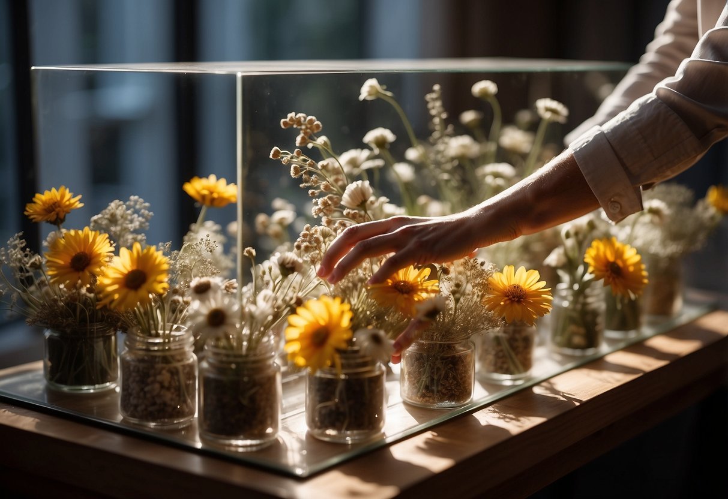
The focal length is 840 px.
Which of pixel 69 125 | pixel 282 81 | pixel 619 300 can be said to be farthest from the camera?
pixel 619 300

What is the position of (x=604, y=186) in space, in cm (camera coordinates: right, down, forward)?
(29, -8, 102)

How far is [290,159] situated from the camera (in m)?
1.00

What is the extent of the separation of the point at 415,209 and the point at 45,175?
22.6 inches

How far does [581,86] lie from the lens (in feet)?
5.18

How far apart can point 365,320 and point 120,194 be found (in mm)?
391

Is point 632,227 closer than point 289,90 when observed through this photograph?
No

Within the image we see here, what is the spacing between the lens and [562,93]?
1533 millimetres

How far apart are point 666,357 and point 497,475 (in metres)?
0.53

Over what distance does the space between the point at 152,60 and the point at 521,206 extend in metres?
1.69

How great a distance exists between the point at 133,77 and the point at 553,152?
33.1 inches

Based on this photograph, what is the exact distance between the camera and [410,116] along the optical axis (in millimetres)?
1313

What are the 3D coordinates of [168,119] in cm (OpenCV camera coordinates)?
(-27, -18, 116)

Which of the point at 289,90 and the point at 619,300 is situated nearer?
the point at 289,90

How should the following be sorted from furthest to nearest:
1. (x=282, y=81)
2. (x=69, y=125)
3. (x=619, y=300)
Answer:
(x=619, y=300) → (x=69, y=125) → (x=282, y=81)

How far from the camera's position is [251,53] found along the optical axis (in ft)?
8.64

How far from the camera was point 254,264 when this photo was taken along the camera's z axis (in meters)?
1.02

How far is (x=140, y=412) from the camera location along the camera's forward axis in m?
0.97

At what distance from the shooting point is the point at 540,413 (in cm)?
106

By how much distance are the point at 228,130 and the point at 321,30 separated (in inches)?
70.5

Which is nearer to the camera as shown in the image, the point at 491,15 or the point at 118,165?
the point at 118,165

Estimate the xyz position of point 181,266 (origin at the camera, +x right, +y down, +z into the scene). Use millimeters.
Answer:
(-220, 21, 1006)

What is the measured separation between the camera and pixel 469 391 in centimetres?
107
